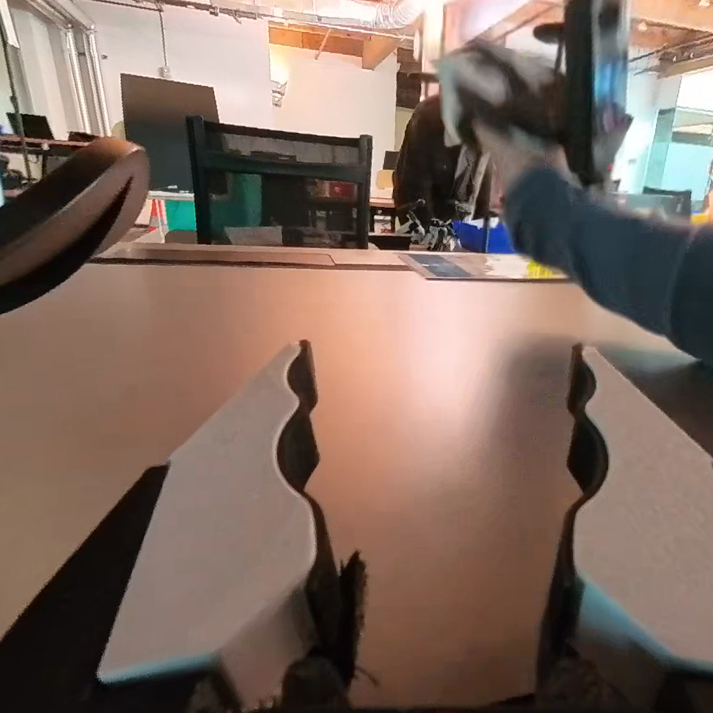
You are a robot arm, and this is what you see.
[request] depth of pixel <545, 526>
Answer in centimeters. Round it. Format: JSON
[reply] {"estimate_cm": 16}
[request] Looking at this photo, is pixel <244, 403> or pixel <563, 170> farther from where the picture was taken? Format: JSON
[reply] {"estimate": "pixel <563, 170>"}
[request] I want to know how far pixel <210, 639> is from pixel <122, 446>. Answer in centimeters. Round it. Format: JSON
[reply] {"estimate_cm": 17}
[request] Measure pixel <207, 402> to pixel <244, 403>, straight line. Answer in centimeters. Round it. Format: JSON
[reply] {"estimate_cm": 16}
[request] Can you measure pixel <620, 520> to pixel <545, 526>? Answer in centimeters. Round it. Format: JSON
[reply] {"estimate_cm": 10}
